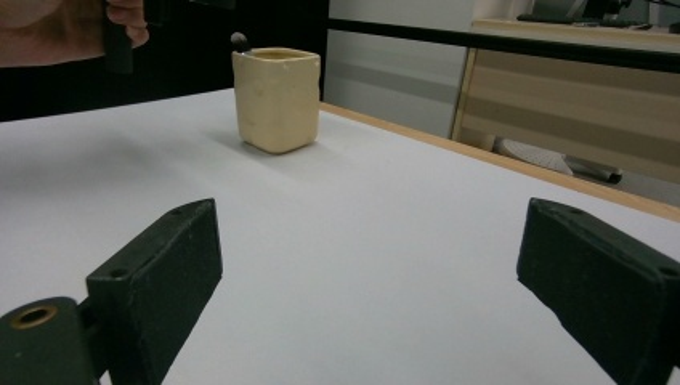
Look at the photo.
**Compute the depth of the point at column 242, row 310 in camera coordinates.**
21.3 centimeters

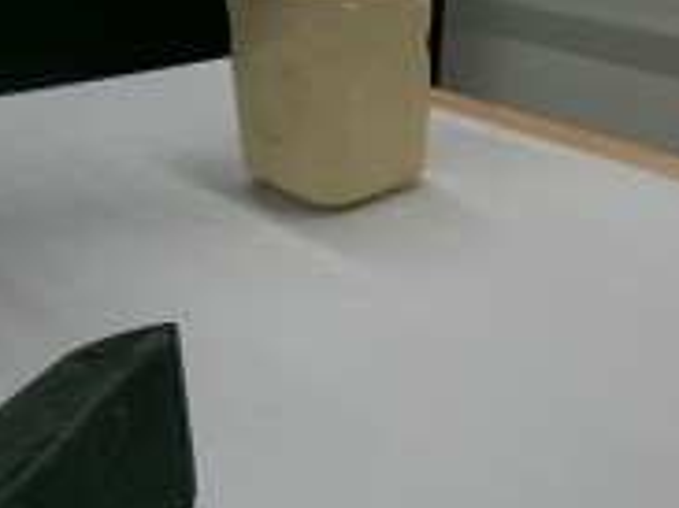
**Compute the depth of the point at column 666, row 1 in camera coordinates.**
146.3 centimeters

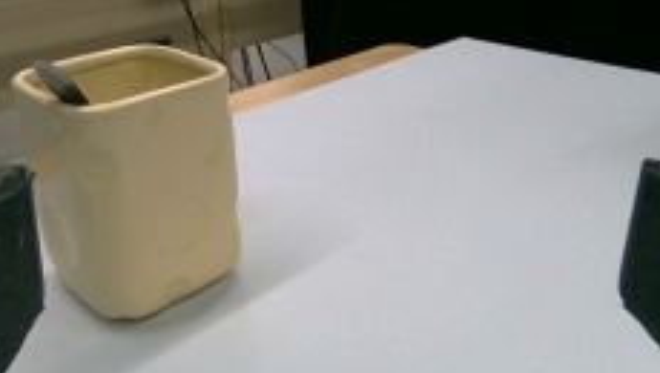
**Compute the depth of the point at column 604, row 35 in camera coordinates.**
125.6 centimeters

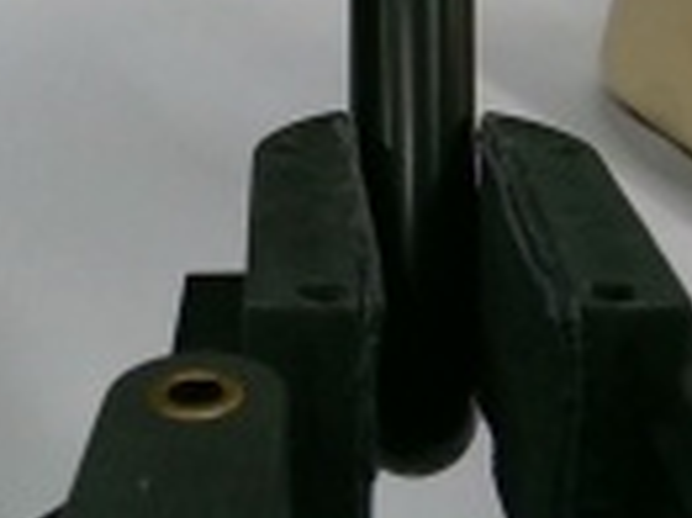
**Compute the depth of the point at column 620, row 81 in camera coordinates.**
32.0 centimeters

